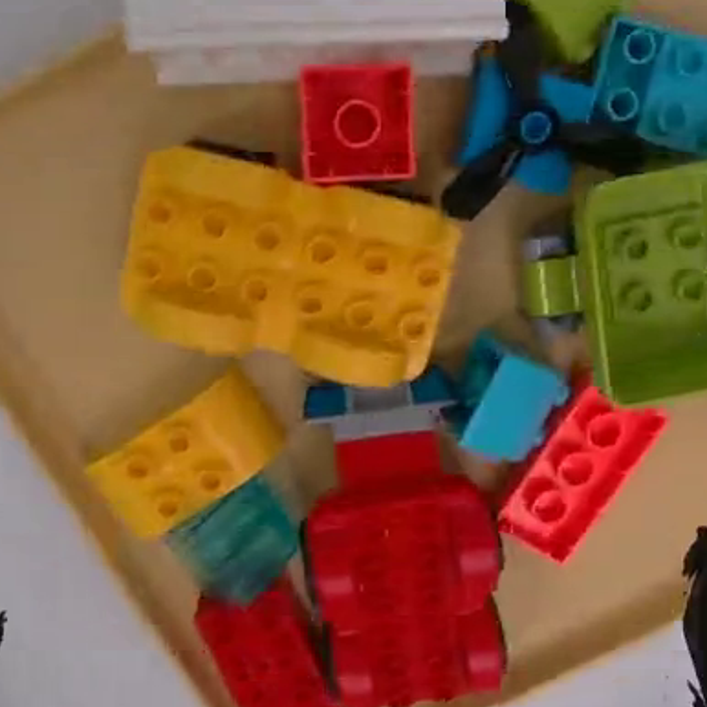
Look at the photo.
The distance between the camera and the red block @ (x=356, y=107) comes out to 0.206 meters.
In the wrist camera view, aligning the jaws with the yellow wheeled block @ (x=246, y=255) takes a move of 0.028 meters to the left and 0.000 meters up.
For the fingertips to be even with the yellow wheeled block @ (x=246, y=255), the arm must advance 0.132 meters.
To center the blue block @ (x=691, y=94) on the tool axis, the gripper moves 0.105 meters to the right and 0.044 meters up.
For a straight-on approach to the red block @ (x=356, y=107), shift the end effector 0.005 meters to the right and 0.041 meters up.
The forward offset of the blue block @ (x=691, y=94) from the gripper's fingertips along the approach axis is 0.152 meters.
